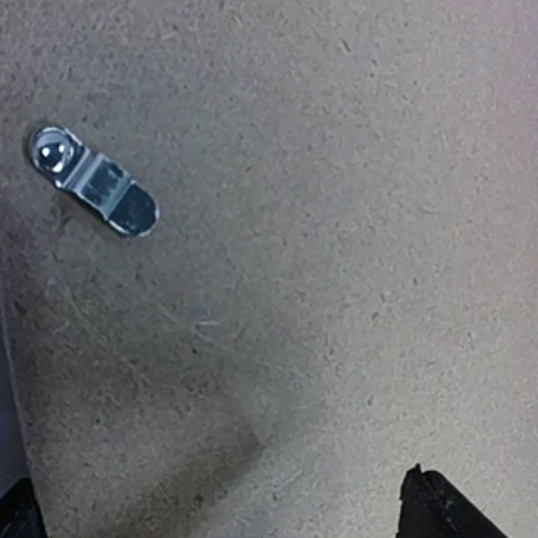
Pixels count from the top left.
Measure the sideways offset of the metal clip near x=94, y=184 from the jaws. Round it. Don't use digits.
left: one inch
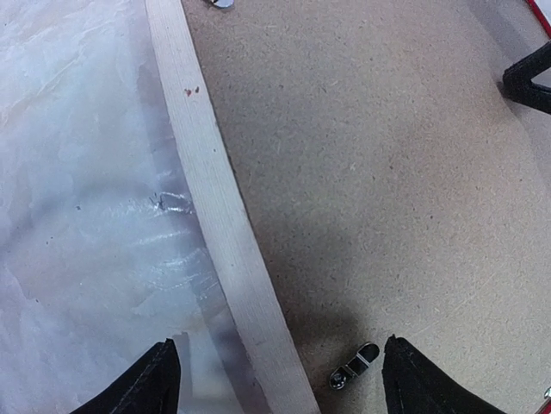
Measure the sideways offset of the small metal clip from the jaws. Round it. Don't use digits.
right: one inch
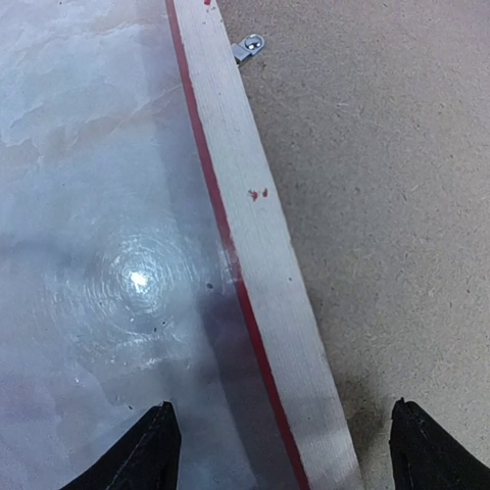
Measure the sideways offset of the backing board near x=431, y=204 from the jaws. Round it. Don't use digits.
right: two inches
